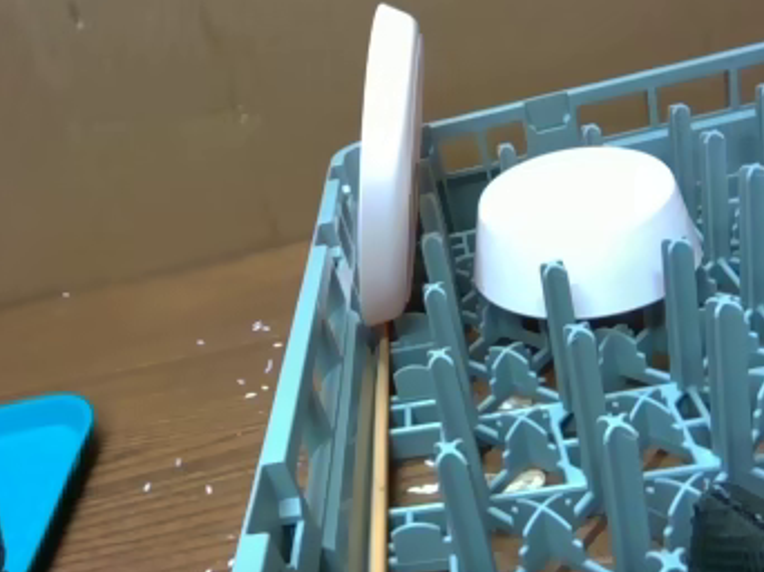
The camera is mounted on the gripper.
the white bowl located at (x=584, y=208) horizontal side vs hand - Right.
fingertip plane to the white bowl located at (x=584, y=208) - 25.2cm.
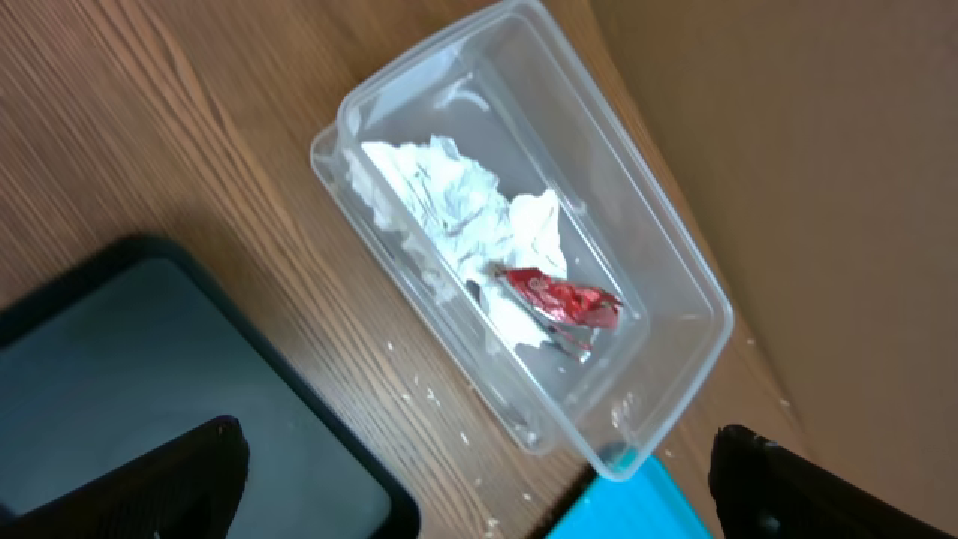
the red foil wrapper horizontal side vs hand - Right.
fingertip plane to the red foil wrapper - 28.7cm.
